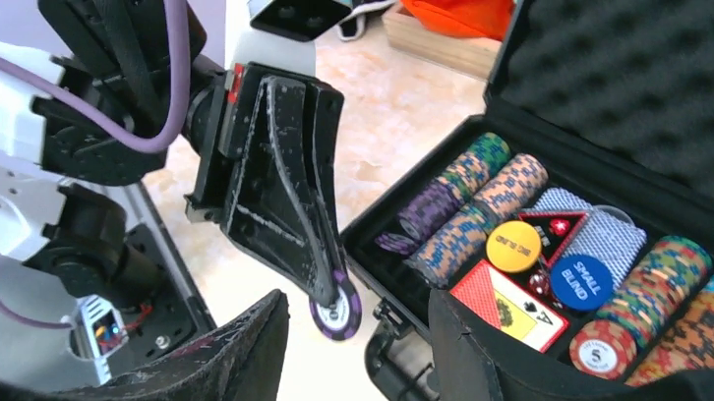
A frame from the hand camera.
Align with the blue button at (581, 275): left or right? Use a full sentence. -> Relative to the gripper, the blue button at (581, 275) is on the right.
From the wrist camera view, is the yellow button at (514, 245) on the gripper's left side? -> No.
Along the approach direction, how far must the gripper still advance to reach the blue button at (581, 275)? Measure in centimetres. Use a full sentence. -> The axial distance from the jaws to the blue button at (581, 275) is 12.4 cm.
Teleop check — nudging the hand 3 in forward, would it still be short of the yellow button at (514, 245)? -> Yes.
